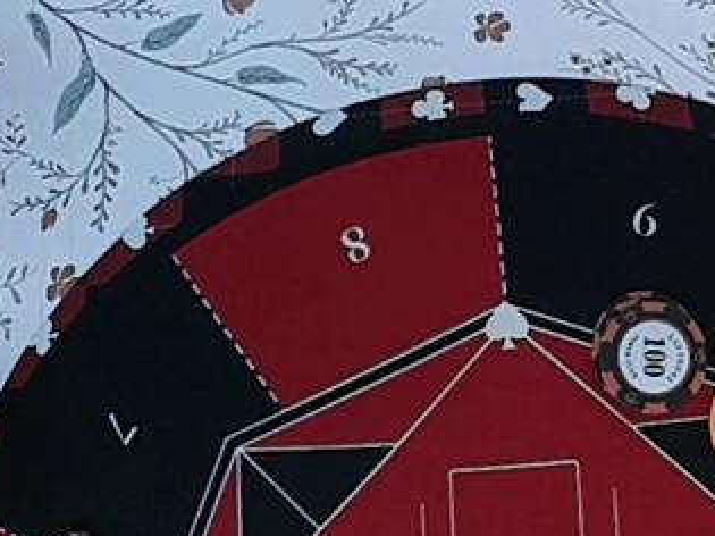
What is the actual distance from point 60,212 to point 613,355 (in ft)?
0.771

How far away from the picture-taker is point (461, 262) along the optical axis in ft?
0.940

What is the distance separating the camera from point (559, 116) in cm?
29.7

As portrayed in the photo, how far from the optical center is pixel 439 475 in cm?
26.5

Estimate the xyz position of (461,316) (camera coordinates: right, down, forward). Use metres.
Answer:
(0.038, 0.018, 0.281)

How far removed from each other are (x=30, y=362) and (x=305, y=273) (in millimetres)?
122

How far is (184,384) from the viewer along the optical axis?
0.289 meters

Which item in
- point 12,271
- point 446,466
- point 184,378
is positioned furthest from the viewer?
point 12,271

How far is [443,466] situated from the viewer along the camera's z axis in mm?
266

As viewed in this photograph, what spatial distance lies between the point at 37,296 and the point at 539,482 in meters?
0.216

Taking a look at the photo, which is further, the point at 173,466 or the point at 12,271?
the point at 12,271

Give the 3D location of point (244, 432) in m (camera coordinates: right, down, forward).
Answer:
(-0.042, 0.061, 0.281)

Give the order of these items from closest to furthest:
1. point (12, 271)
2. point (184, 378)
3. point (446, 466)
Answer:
1. point (446, 466)
2. point (184, 378)
3. point (12, 271)

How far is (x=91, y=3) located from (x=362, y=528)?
27.5 cm

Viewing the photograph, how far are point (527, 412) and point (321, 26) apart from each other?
0.608 feet

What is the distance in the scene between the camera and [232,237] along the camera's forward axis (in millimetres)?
304

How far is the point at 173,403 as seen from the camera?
28.8 cm

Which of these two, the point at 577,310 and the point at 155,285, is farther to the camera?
the point at 155,285

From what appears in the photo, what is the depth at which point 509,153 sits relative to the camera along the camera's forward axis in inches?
11.65

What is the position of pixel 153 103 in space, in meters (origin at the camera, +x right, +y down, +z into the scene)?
(-0.091, -0.073, 0.331)

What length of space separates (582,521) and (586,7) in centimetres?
21.0

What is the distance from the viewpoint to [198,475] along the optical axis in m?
0.279

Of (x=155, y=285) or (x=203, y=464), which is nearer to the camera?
(x=203, y=464)
